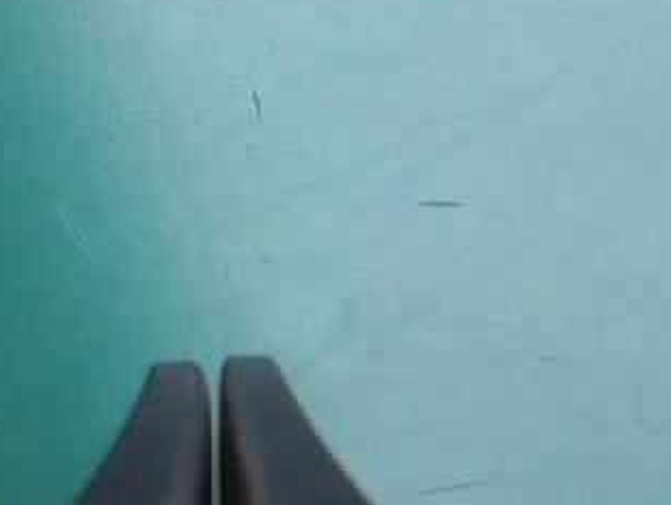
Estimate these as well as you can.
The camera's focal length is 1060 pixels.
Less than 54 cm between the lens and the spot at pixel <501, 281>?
Yes

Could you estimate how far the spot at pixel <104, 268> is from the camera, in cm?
That's 24.7 cm.

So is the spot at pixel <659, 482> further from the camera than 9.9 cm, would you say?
Yes

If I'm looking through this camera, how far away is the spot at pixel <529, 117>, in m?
Close to 0.260 m.

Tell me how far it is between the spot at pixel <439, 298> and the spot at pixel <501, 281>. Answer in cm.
Best guess: 1.5 cm.

